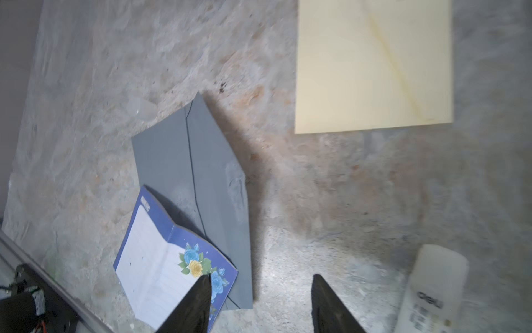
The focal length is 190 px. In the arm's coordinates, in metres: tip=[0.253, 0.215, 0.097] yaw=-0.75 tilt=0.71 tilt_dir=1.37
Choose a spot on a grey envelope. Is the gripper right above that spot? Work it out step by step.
Grey envelope: pixel (189, 169)
Spot straight below the gripper: (291, 249)
Offset right in the image ≈ -0.118 m
Offset up in the image ≈ 0.076 m
Image right, in the arm's axes = (cos(yaw), sin(yaw)) = (cos(-0.75), sin(-0.75)) = (0.732, -0.682)
Image up, in the arm's axes = (-sin(yaw), cos(yaw)) = (0.682, 0.732)
Move = offset right · image right + offset up · image up = -0.118 · (0.732, -0.682) + 0.076 · (0.682, 0.732) = (-0.035, 0.136) m
Target = tip + move = (0.253, 0.215) + (-0.035, 0.136) = (0.218, 0.351) m
Distance to move = √((-0.035)² + 0.136²) = 0.140 m
Lined up (within 0.02 m)? 0.140 ≥ 0.02, so no
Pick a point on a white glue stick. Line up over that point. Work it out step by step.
White glue stick: pixel (436, 281)
Spot straight below the gripper: (291, 249)
Offset right in the image ≈ 0.097 m
Offset up in the image ≈ -0.007 m
Image right, in the arm's axes = (cos(yaw), sin(yaw)) = (cos(-0.75), sin(-0.75)) = (0.732, -0.682)
Image up, in the arm's axes = (-sin(yaw), cos(yaw)) = (0.682, 0.732)
Move = offset right · image right + offset up · image up = 0.097 · (0.732, -0.682) + (-0.007) · (0.682, 0.732) = (0.066, -0.071) m
Target = tip + move = (0.253, 0.215) + (0.066, -0.071) = (0.319, 0.144) m
Distance to move = √(0.066² + (-0.071)²) = 0.097 m
Already lined up (within 0.02 m)? 0.097 ≥ 0.02, so no
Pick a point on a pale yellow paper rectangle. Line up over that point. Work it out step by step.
Pale yellow paper rectangle: pixel (375, 64)
Spot straight below the gripper: (291, 249)
Offset right in the image ≈ 0.075 m
Offset up in the image ≈ 0.145 m
Image right, in the arm's axes = (cos(yaw), sin(yaw)) = (cos(-0.75), sin(-0.75)) = (0.732, -0.682)
Image up, in the arm's axes = (-sin(yaw), cos(yaw)) = (0.682, 0.732)
Move = offset right · image right + offset up · image up = 0.075 · (0.732, -0.682) + 0.145 · (0.682, 0.732) = (0.154, 0.055) m
Target = tip + move = (0.253, 0.215) + (0.154, 0.055) = (0.407, 0.270) m
Distance to move = √(0.154² + 0.055²) = 0.164 m
Already lined up (within 0.02 m)? 0.164 ≥ 0.02, so no
